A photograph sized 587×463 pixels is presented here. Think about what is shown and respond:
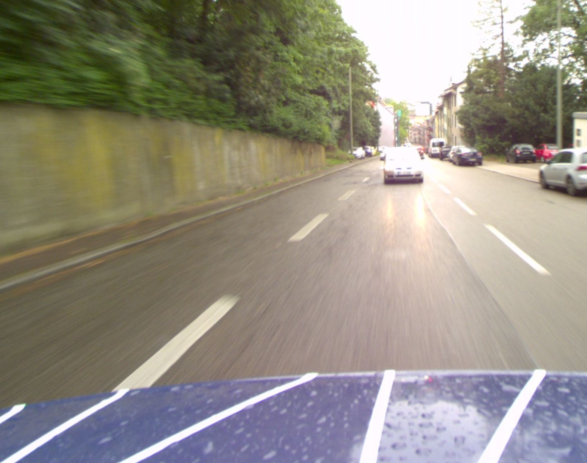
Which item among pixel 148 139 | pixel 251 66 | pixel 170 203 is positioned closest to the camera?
pixel 148 139

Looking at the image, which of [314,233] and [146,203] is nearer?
[314,233]

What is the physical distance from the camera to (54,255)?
338 inches

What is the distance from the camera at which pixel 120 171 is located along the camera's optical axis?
10562 millimetres

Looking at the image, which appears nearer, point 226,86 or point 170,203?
point 170,203

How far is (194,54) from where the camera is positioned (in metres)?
13.4

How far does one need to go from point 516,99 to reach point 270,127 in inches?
983

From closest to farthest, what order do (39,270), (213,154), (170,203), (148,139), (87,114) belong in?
(39,270) → (87,114) → (148,139) → (170,203) → (213,154)

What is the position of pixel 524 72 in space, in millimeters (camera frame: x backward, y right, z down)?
(-35050, 20735, -13936)

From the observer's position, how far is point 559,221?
893 centimetres

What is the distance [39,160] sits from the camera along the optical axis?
8495 mm

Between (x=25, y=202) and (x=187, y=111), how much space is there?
5.68 m

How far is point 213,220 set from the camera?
39.5ft

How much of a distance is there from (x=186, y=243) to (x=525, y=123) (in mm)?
33836

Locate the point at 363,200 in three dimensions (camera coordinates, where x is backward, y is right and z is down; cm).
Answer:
(-1405, 228, -97)

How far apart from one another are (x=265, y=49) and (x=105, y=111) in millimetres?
13939

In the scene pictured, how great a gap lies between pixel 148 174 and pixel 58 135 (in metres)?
2.78

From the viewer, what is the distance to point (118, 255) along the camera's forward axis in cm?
848

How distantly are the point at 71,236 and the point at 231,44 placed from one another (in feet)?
27.5

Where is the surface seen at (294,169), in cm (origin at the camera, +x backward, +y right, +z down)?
(-2429, 21, -331)

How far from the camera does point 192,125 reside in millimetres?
13438

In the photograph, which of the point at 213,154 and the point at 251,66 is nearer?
the point at 213,154

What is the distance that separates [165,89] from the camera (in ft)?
38.5
